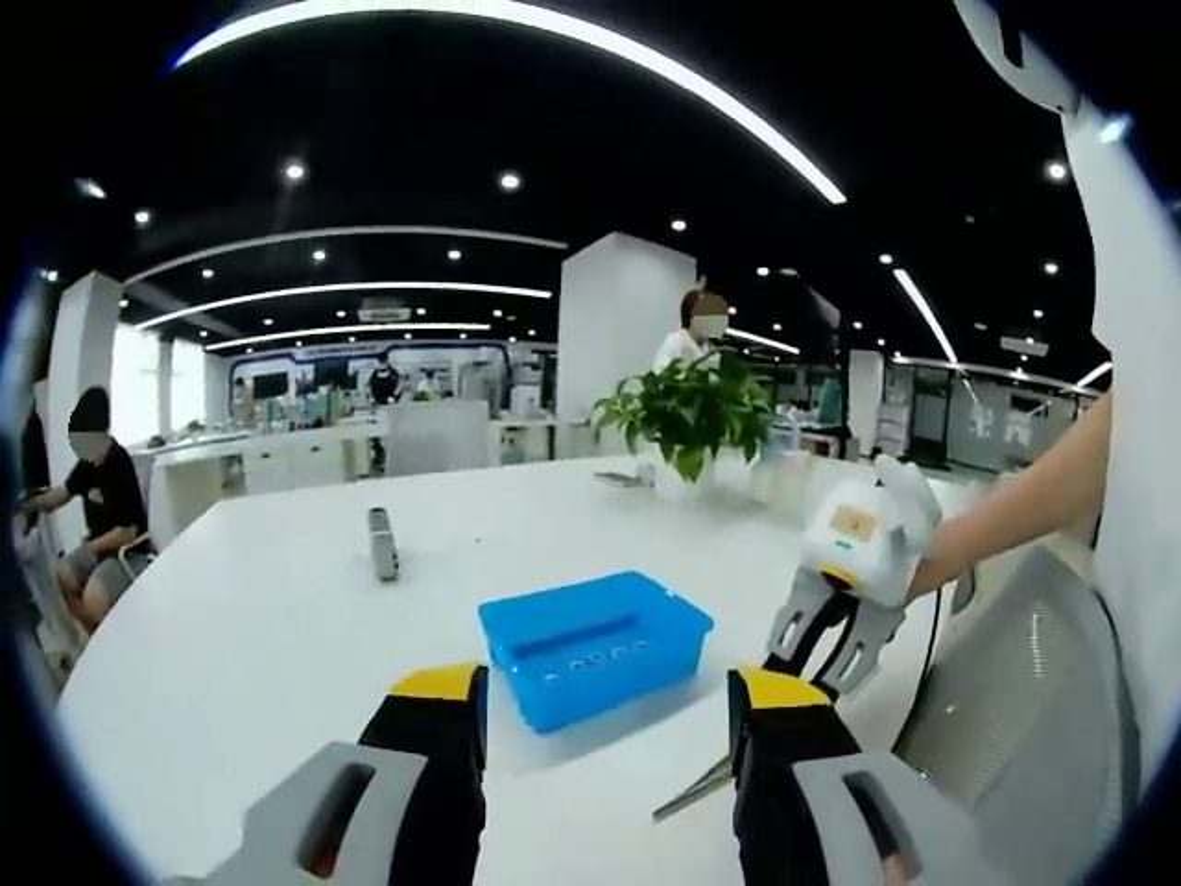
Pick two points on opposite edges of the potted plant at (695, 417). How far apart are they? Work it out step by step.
Physical size ≈ 31.7 cm
Opposite edges: (626, 442), (764, 394)
Size in the image = sqrt((764 - 626)^2 + (442 - 394)^2) = 146 px
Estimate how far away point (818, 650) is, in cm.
32.3
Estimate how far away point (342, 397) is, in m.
4.094
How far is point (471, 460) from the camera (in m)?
1.640
